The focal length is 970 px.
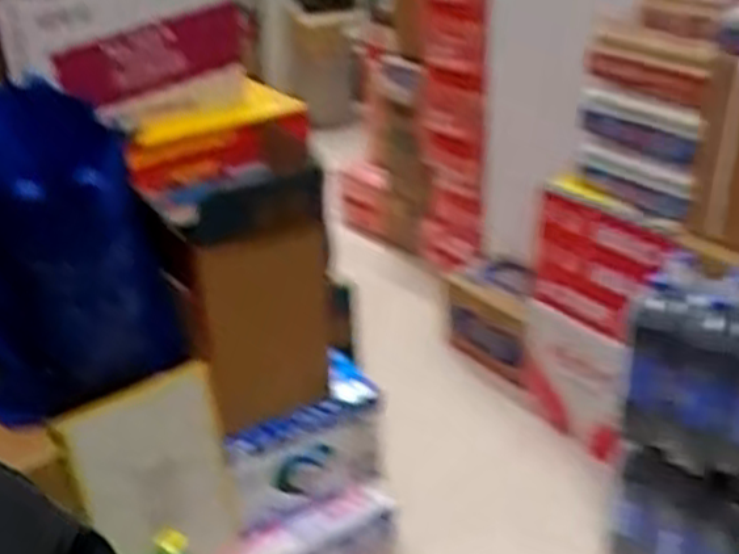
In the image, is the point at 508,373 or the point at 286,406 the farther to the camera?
the point at 508,373

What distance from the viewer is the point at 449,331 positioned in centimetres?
240.3

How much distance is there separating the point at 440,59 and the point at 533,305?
22.95 inches

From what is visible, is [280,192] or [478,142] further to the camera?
[478,142]

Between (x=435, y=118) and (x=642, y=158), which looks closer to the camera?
(x=642, y=158)

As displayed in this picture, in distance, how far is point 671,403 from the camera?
5.224 feet

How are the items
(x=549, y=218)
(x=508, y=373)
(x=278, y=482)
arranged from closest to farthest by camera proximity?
1. (x=278, y=482)
2. (x=549, y=218)
3. (x=508, y=373)

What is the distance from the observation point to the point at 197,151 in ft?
4.836

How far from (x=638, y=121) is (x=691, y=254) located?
274 millimetres

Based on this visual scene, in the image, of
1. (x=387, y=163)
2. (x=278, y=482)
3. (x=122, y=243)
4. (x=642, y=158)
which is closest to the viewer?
(x=122, y=243)

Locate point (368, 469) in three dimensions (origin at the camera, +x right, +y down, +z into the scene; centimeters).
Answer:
(-0.2, 29.9, 151.0)

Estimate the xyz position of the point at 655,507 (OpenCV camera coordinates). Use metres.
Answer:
(0.517, 0.416, 1.750)

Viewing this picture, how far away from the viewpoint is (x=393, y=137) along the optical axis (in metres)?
2.577

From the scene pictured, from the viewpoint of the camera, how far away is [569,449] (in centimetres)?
213.1

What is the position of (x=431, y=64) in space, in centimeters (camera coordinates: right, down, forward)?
(14.1, -48.3, 221.5)

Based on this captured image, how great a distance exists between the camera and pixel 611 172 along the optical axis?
6.011ft

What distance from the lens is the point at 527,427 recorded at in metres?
2.214

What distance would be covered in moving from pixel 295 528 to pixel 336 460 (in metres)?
0.126

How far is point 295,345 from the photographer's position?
4.562ft

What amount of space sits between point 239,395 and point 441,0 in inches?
41.78

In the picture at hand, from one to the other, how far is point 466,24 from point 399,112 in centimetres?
54.2

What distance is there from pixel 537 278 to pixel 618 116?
0.531 meters

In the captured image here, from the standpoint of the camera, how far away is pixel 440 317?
244.2cm
